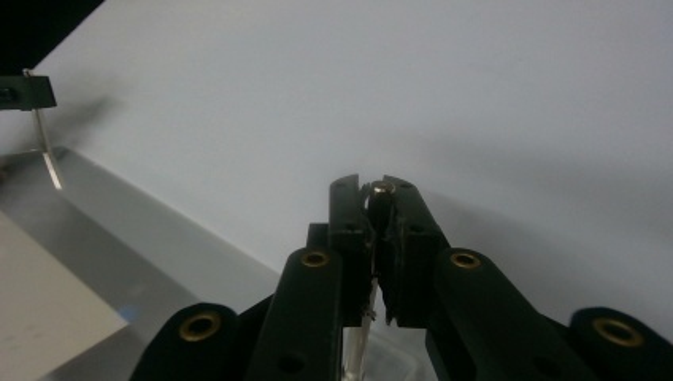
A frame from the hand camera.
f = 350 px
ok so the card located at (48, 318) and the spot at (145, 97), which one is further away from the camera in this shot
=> the spot at (145, 97)
